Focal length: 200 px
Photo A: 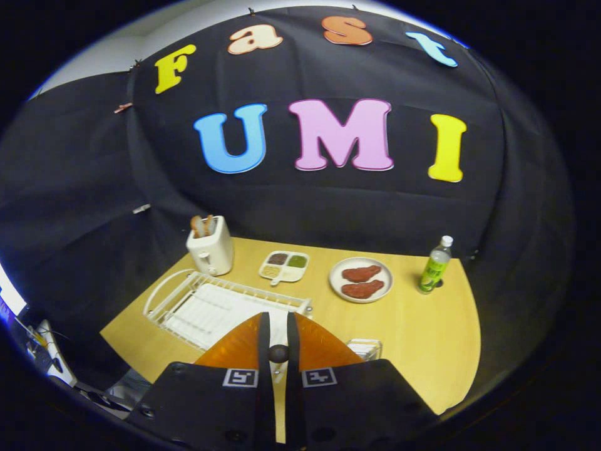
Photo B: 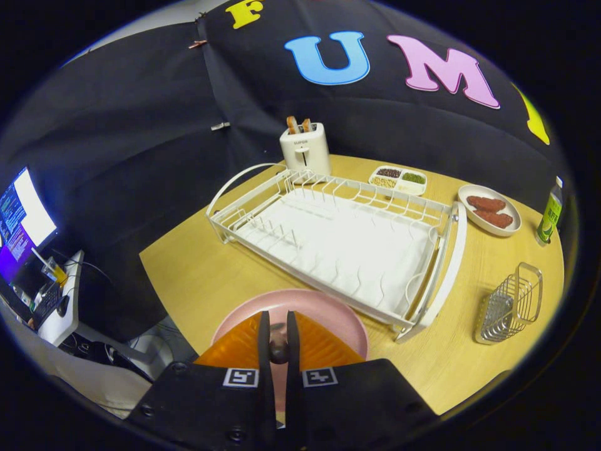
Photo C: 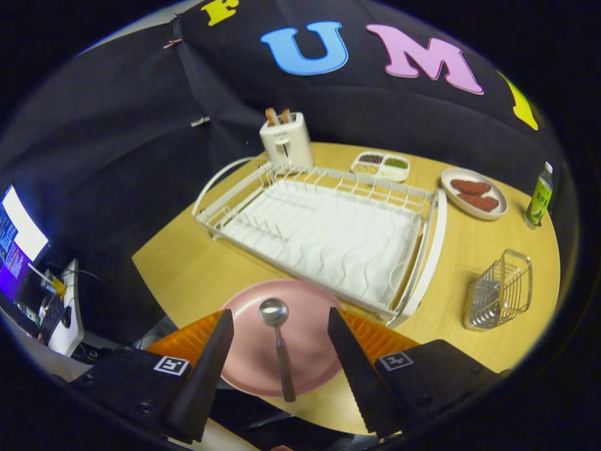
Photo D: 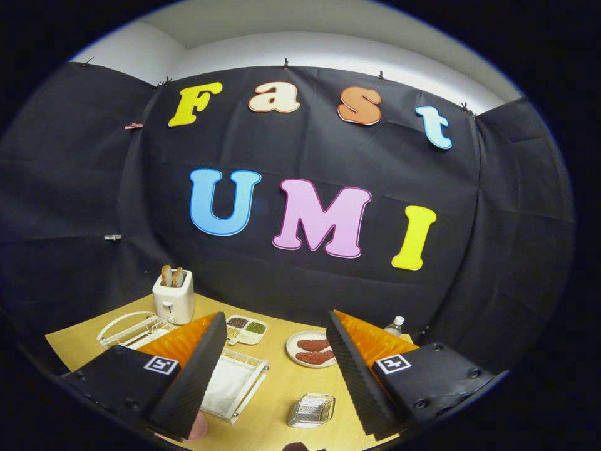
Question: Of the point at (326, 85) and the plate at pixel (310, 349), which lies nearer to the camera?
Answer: the plate at pixel (310, 349)

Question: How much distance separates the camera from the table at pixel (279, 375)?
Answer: approximately 40.4 cm

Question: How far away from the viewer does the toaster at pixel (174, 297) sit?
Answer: approximately 51.4 cm

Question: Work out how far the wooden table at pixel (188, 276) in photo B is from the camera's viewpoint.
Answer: approximately 35.6 cm

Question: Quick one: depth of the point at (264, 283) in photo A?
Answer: approximately 60.5 cm

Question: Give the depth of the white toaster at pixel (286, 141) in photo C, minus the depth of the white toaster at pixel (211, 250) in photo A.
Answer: -13.0 cm

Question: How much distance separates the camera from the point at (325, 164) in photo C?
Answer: approximately 60.4 cm

